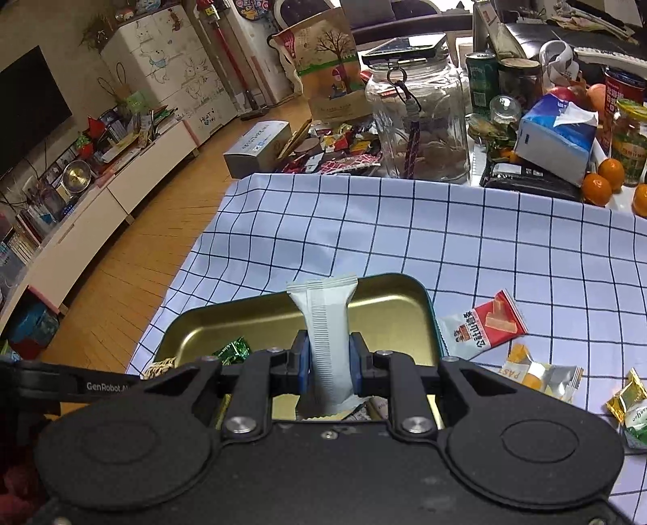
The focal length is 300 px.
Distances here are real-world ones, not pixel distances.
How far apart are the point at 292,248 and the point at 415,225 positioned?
15.1cm

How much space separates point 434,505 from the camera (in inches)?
1.37

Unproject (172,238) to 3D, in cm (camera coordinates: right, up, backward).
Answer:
(-70.7, 12.3, -121.2)

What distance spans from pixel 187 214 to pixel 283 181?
1105 mm

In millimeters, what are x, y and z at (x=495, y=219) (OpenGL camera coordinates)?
(178, 50, -293)

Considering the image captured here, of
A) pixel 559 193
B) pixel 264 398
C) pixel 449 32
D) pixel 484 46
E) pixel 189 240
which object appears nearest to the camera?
pixel 264 398

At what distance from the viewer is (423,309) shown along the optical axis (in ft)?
0.90

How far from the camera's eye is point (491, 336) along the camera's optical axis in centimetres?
22.9

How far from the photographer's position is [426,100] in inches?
10.95

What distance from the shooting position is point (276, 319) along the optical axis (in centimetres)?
32.8

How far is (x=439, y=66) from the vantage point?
0.28m

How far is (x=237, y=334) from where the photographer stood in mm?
331

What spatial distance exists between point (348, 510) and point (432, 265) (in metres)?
0.30

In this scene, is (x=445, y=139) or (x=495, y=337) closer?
(x=495, y=337)

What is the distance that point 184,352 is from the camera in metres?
0.34

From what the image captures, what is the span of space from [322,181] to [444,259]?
0.18 m

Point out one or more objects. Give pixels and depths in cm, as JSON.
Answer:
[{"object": "red-and-white packet", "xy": [483, 323], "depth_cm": 23.7}, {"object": "white ribbed snack bar", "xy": [326, 335], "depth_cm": 12.9}, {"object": "checked tablecloth", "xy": [485, 242], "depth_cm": 29.5}]

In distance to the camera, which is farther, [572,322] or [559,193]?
[559,193]
